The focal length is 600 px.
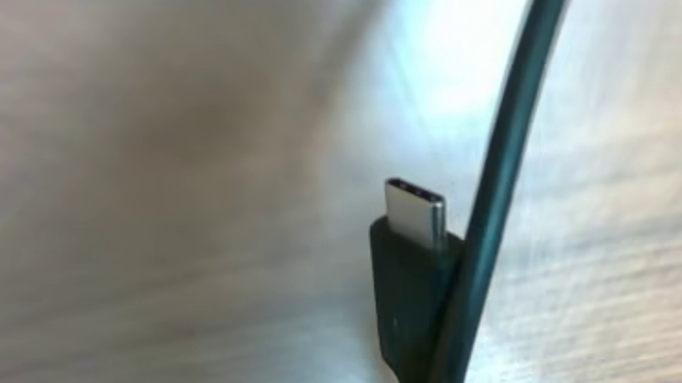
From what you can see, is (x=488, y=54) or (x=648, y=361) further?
(x=648, y=361)

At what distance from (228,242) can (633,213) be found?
121 mm

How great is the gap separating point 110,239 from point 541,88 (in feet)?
0.42

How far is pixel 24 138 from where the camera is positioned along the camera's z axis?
0.17 m

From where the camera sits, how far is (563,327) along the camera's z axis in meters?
0.18

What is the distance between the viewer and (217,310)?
0.18 m

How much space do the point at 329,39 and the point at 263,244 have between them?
0.06m

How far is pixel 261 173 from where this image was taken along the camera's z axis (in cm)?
17.0

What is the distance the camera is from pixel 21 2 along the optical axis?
0.530 feet

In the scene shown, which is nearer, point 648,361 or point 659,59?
point 659,59

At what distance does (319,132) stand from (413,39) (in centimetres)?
3.6

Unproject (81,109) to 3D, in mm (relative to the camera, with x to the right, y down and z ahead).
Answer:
(-66, -21, 167)

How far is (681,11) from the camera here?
0.520 feet

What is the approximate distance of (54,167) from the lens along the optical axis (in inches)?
6.71

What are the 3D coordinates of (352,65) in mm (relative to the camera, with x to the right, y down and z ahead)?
(4, -34, 163)

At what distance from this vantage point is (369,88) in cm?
16.5

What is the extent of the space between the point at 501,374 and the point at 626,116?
0.09 meters

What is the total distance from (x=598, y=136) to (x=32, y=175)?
156 mm

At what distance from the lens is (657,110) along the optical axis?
0.540 ft

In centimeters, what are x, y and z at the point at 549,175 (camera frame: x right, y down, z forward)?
(6.1, -0.5, 16.9)
